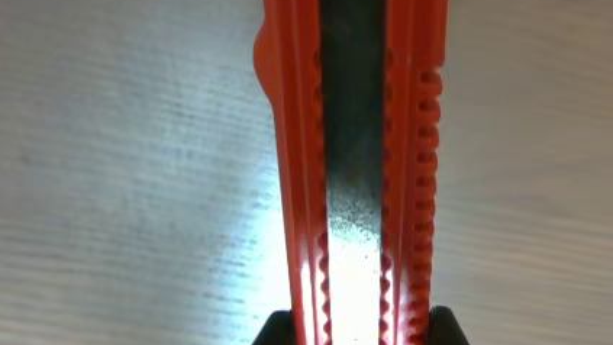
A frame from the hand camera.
If I'm looking through this camera, how far away is pixel 184,23? Answer: Approx. 14.3 cm
How far back from the lens is pixel 502,147? Answer: Approx. 16.1 cm
How far away from the viewer does pixel 413,174 sit? Answer: Approx. 6.5 cm
how far away is pixel 484,244 from the camera in this shot Answer: Approx. 18.1 cm
In the actual world, pixel 303,76 is how far from pixel 502,147? Answer: Approx. 12.0 cm
I'd like the distance from the camera to pixel 303,76. Answer: Approx. 6.3 cm
Please tell me the depth of pixel 78,268 as seen from the camera. Answer: Approx. 18.6 cm
How far into the scene is pixel 171,125, counting from the camera? Answer: Approx. 15.8 cm
